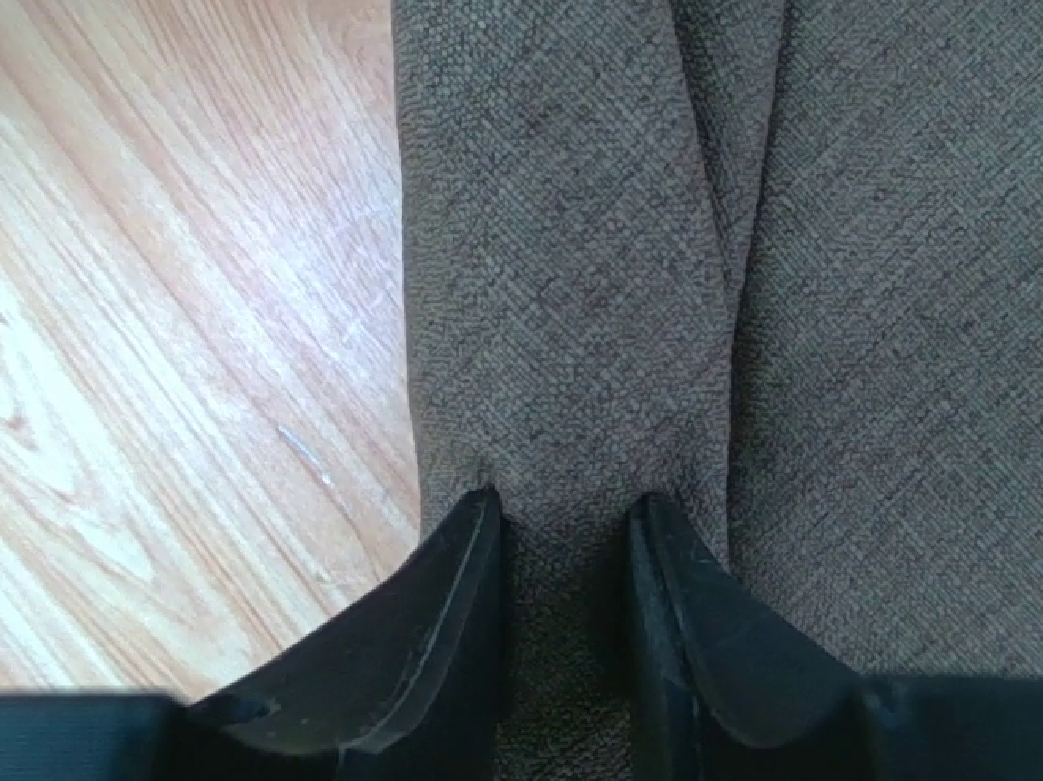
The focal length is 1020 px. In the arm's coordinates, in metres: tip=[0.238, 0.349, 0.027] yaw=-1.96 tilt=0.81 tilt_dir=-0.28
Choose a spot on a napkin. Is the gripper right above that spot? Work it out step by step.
Napkin: at (1035, 313)
Spot straight below the gripper: (557, 520)
Error right in the image ≈ 0.071 m
Error up in the image ≈ 0.030 m
Image right, in the arm's axes = (cos(yaw), sin(yaw)) = (cos(-1.96), sin(-1.96)) = (-0.379, -0.925)
Image up, in the arm's axes = (-sin(yaw), cos(yaw)) = (0.925, -0.379)
Move = error right × image right + error up × image up = 0.071 × (-0.379, -0.925) + 0.030 × (0.925, -0.379) = (0.001, -0.077) m
New position = tip + move = (0.238, 0.349) + (0.001, -0.077) = (0.239, 0.272) m
Length of the move = √(0.001² + (-0.077)²) = 0.077 m
Lined up (within 0.02 m)? 0.077 ≥ 0.02, so no
